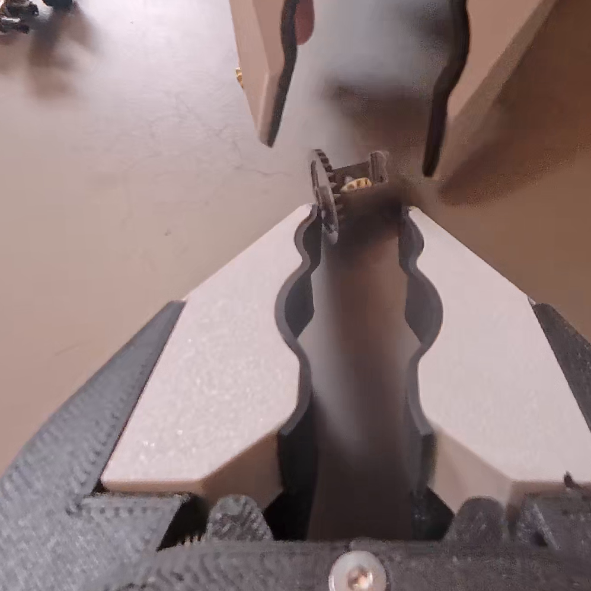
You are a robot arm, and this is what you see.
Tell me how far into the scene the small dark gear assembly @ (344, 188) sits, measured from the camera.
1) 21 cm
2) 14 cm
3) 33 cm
2

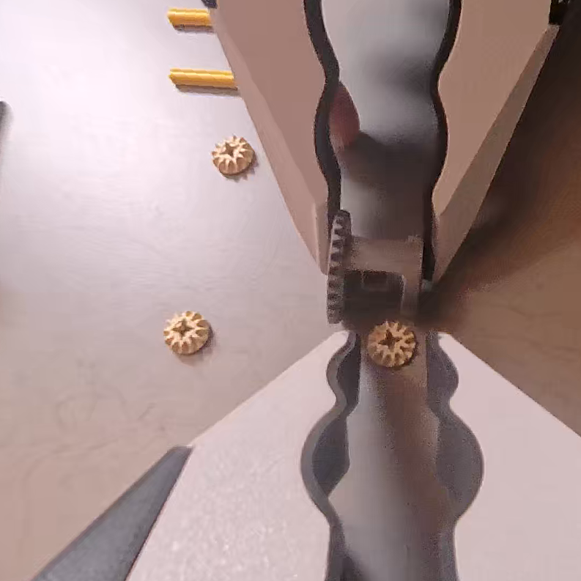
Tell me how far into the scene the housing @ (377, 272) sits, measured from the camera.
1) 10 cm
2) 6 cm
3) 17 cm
3

